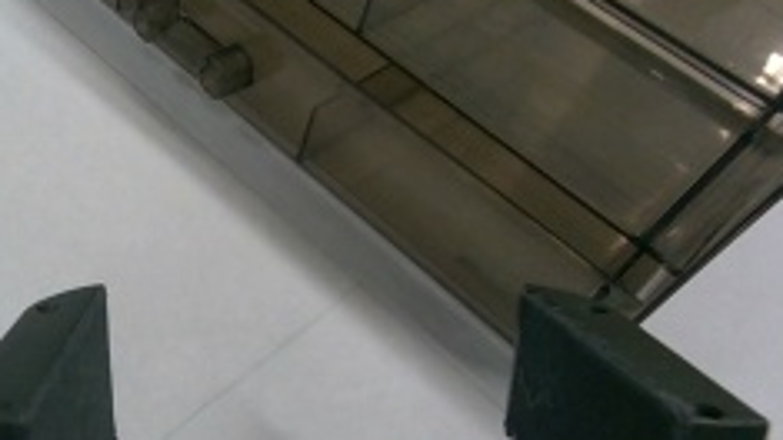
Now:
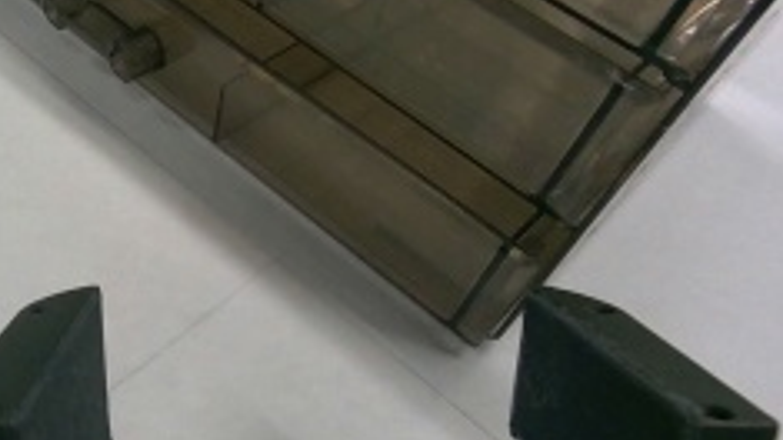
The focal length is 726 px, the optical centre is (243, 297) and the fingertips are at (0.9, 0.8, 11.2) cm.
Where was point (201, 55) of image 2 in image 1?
[290, 73]
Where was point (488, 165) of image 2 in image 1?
[589, 202]
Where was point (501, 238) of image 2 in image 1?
[602, 277]
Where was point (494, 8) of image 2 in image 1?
[612, 46]
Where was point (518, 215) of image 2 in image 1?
[618, 254]
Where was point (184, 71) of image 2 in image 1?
[271, 89]
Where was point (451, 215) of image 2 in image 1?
[548, 248]
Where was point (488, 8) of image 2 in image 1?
[604, 46]
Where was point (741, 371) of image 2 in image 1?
out of view
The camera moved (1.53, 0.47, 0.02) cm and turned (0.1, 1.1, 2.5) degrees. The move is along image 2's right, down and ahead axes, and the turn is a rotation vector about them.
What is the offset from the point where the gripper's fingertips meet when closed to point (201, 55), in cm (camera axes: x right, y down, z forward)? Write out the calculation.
Same point in image 1: (290, 73)
Lens distortion: small
Without the rotation = (290, 73) rotated by (-0.1, -1.1, -2.5) degrees = (266, 73)
Shift in x = 266 - 201 = 65 px
Pixels from centre = 266 - 243 = 23 px
Depth = (focal length × move right - pixels from centre × move ahead) / shift = (726 × 1.53 - 23 × 0.02) / 65 = (1110.78 - 0.46) / 65 = 1110.32 / 65 = 17.1 cm
Right of the camera = (x - centre x) × depth / focal length = (201 - 243) × 17.1 / 726 = -1.0 cm
Down from the camera = (y - centre y) × depth / focal length = (55 - 297) × 17.1 / 726 = -5.7 cm
Offset = (right, down, depth) - fingertips = (-1.0, -5.7, 17.1) - (0.9, 0.8, 11.2) = (-1.9, -6.5, 5.9) cm
Between the fingers? no
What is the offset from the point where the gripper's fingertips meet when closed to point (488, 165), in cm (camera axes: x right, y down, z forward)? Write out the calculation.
Same point in image 1: (589, 202)
Lens distortion: small
Without the rotation = (589, 202) rotated by (-0.1, -1.1, -2.5) degrees = (568, 190)
Shift in x = 568 - 488 = 80 px
Pixels from centre = 568 - 243 = 325 px
Depth = (focal length × move right - pixels from centre × move ahead) / shift = (726 × 1.53 - 325 × 0.02) / 80 = (1110.78 - 6.5) / 80 = 1104.28 / 80 = 13.8 cm
Right of the camera = (x - centre x) × depth / focal length = (488 - 243) × 13.8 / 726 = 4.7 cm
Down from the camera = (y - centre y) × depth / focal length = (165 - 297) × 13.8 / 726 = -2.5 cm
Offset = (right, down, depth) - fingertips = (4.7, -2.5, 13.8) - (0.9, 0.8, 11.2) = (3.8, -3.3, 2.6) cm
Between the fingers? no
